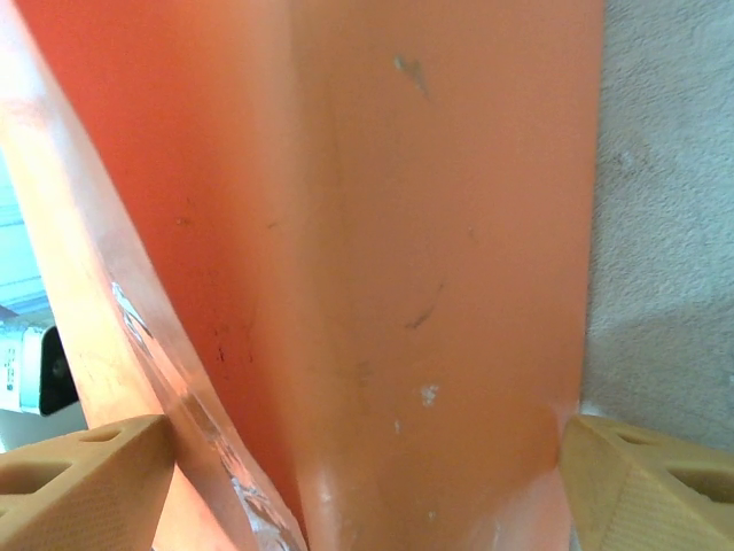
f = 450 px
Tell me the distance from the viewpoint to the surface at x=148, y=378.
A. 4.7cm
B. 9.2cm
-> B. 9.2cm
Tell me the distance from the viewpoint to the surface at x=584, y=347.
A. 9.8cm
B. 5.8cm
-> A. 9.8cm
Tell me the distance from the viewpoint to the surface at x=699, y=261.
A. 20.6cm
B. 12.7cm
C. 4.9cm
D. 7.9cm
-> D. 7.9cm
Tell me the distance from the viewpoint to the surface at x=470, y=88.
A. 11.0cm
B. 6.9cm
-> B. 6.9cm
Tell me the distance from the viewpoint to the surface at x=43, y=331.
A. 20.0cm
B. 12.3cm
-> A. 20.0cm
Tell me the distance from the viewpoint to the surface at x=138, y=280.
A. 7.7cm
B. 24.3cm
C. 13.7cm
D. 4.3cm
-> A. 7.7cm
